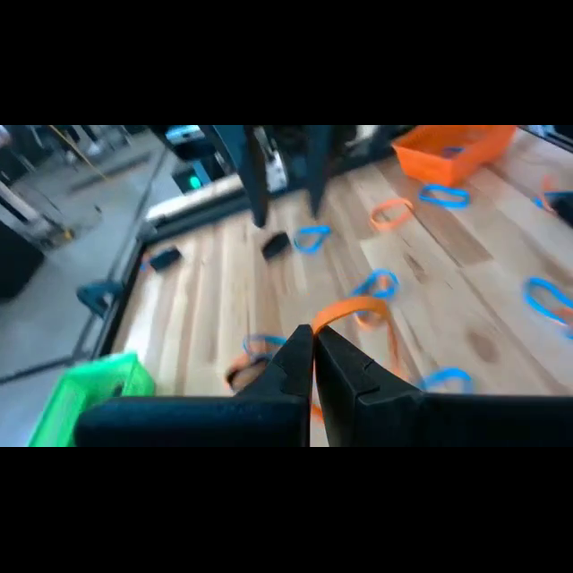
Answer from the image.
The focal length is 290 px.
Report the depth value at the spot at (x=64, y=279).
2.64 m.

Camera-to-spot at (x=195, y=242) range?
0.58 m.

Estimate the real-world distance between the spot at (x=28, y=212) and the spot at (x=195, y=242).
4.30 m.

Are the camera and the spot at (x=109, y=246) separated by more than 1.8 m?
Yes.

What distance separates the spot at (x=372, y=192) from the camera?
0.49 m.

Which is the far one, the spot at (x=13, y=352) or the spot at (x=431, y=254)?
The spot at (x=13, y=352).

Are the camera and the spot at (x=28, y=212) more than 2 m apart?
Yes.

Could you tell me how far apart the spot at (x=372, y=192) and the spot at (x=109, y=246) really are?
2.97 m.

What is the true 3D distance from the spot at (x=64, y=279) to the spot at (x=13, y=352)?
0.76 m.

